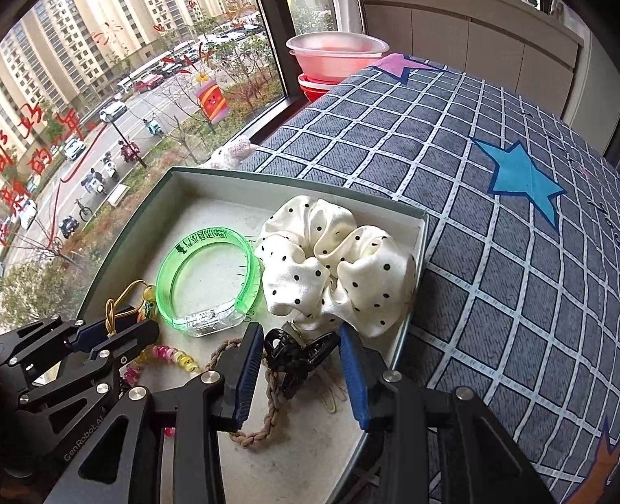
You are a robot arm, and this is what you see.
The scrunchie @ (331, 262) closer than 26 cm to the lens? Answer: Yep
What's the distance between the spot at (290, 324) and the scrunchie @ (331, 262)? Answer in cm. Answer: 4.1 cm
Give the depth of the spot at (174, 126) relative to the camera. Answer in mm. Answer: 675 mm
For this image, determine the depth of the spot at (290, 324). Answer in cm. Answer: 13.0 cm
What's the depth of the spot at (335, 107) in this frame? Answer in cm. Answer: 25.8 cm
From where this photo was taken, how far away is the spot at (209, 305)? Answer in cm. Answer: 15.2 cm
